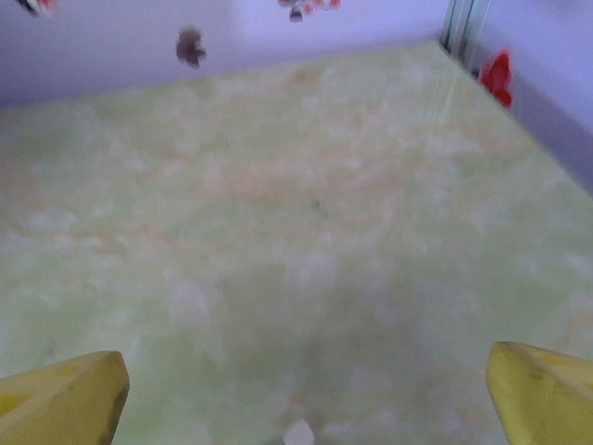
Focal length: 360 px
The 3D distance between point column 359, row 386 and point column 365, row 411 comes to 1.2cm.
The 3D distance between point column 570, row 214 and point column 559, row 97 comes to 16.0cm.
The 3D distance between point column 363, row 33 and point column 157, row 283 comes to 36.6cm.
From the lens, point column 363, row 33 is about 42.3cm away.
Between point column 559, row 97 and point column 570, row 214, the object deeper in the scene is point column 559, row 97.
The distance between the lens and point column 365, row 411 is 17.3cm.
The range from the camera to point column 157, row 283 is 22.8cm.
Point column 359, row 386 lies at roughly 18.1cm from the camera.
